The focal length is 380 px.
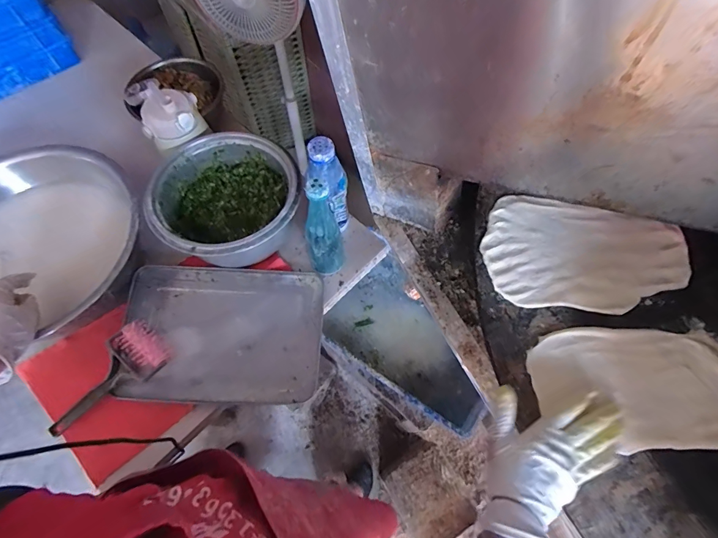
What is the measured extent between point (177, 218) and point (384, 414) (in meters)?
0.957

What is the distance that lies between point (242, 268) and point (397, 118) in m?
0.420

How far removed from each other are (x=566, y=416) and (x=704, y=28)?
1.202ft

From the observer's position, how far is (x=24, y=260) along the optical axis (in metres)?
0.706

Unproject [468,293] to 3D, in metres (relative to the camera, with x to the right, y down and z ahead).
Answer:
(0.171, 0.039, 0.589)

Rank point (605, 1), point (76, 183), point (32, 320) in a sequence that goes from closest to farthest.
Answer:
point (605, 1) → point (32, 320) → point (76, 183)

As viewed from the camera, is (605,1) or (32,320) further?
(32,320)

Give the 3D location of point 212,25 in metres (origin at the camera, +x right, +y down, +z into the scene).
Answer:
(-0.460, -0.763, 1.183)

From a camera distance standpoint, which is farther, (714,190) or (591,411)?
(591,411)

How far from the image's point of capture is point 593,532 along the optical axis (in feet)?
1.361

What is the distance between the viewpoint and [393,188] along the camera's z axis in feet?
1.824

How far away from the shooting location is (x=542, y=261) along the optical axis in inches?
20.19

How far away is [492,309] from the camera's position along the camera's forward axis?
511 mm

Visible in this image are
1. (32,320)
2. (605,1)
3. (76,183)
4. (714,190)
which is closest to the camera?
(605,1)

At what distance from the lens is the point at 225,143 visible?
703 millimetres

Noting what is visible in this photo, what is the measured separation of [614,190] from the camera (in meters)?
0.384

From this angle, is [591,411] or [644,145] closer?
[644,145]

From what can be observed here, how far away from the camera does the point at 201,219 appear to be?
0.689 meters

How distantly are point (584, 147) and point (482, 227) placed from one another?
0.209 m

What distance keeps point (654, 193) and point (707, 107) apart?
106 millimetres

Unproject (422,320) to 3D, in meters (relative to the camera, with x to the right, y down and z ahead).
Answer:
(0.159, 0.128, 0.945)

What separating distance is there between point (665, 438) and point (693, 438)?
0.092ft

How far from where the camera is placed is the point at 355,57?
35.0 cm
